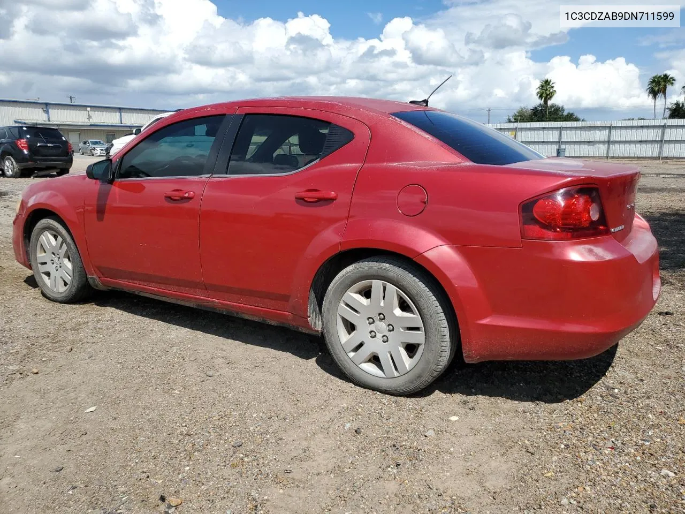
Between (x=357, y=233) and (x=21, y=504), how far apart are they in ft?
6.42

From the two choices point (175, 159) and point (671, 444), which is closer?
point (671, 444)

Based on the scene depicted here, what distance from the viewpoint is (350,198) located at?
3.16 meters

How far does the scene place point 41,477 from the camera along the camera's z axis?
99.3 inches

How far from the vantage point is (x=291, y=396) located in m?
3.23

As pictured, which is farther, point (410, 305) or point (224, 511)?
point (410, 305)

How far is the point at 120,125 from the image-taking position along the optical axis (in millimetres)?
61312

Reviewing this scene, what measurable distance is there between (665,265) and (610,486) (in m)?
4.05

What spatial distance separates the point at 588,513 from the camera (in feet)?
7.24

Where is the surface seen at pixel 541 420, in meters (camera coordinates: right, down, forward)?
(1.02, 0.83, 2.93)

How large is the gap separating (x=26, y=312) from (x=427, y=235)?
356 cm

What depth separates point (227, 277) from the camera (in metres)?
3.68

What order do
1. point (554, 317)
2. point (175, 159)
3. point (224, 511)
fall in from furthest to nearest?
point (175, 159) → point (554, 317) → point (224, 511)

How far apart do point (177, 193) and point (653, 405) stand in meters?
3.11

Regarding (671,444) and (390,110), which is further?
(390,110)

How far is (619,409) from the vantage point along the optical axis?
9.77 ft

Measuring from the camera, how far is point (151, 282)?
4.17 meters

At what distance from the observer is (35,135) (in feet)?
56.8

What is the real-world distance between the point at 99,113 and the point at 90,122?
7.29ft

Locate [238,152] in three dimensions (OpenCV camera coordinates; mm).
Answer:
(-672, -676, 3711)

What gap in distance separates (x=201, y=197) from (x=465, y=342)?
1.92m

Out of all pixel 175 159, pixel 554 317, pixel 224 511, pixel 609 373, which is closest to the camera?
pixel 224 511

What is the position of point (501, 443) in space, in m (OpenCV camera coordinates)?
(0.76, 0.89, 2.72)
